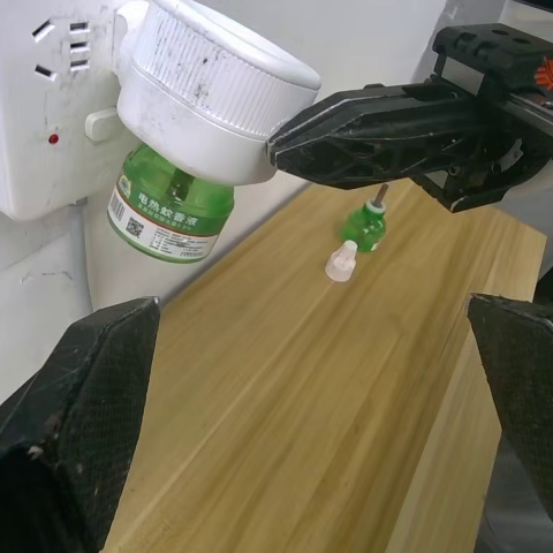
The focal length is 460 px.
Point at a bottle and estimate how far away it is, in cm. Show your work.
Pixel: (168, 210)
Edges: (115, 184), (217, 235)
Apparent size = √((217 − 115)² + (235 − 184)²) = 114 px
Real size ≈ 4.1 cm
Depth = focal length × real size ÷ apparent size = 460 × 4.1 ÷ 114 = 16.5 cm
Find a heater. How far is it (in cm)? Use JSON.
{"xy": [214, 98], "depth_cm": 13.0}
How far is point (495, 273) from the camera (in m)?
0.511
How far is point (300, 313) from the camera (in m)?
0.411
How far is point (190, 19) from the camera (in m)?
0.125
